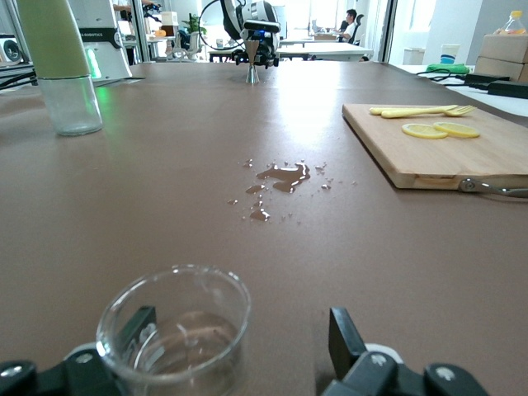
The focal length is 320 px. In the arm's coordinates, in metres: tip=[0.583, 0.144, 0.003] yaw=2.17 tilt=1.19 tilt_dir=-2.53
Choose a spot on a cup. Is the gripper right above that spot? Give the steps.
Cup: pixel (173, 337)
Spot straight below the gripper: (245, 327)
Error right in the image ≈ -0.038 m
Error up in the image ≈ -0.003 m
Image right, in the arm's axes = (cos(yaw), sin(yaw)) = (cos(2.17), sin(2.17)) = (-0.564, 0.826)
Image up, in the arm's axes = (-sin(yaw), cos(yaw)) = (-0.826, -0.564)
Move = error right × image right + error up × image up = -0.038 × (-0.564, 0.826) + (-0.003) × (-0.826, -0.564) = (0.024, -0.030) m
New position = tip + move = (0.583, 0.144) + (0.024, -0.030) = (0.607, 0.114) m
Distance to move = √(0.024² + (-0.030)²) = 0.038 m
Lined up (within 0.02 m)? 0.038 ≥ 0.02, so no
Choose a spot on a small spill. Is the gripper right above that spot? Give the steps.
Small spill: pixel (259, 214)
Spot straight below the gripper: (245, 327)
Error right in the image ≈ 0.006 m
Error up in the image ≈ 0.121 m
Image right, in the arm's axes = (cos(yaw), sin(yaw)) = (cos(2.17), sin(2.17)) = (-0.564, 0.826)
Image up, in the arm's axes = (-sin(yaw), cos(yaw)) = (-0.826, -0.564)
Move = error right × image right + error up × image up = 0.006 × (-0.564, 0.826) + 0.121 × (-0.826, -0.564) = (-0.103, -0.063) m
New position = tip + move = (0.583, 0.144) + (-0.103, -0.063) = (0.480, 0.081) m
Distance to move = √((-0.103)² + (-0.063)²) = 0.121 m
Lined up (within 0.02 m)? 0.121 ≥ 0.02, so no
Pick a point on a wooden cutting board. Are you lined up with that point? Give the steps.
Wooden cutting board: pixel (493, 158)
Spot straight below the gripper: (245, 327)
Error right in the image ≈ 0.260 m
Error up in the image ≈ 0.205 m
Image right, in the arm's axes = (cos(yaw), sin(yaw)) = (cos(2.17), sin(2.17)) = (-0.564, 0.826)
Image up, in the arm's axes = (-sin(yaw), cos(yaw)) = (-0.826, -0.564)
Move = error right × image right + error up × image up = 0.260 × (-0.564, 0.826) + 0.205 × (-0.826, -0.564) = (-0.316, 0.099) m
New position = tip + move = (0.583, 0.144) + (-0.316, 0.099) = (0.267, 0.243) m
Distance to move = √((-0.316)² + 0.099²) = 0.331 m
Lined up (within 0.02 m)? 0.331 ≥ 0.02, so no
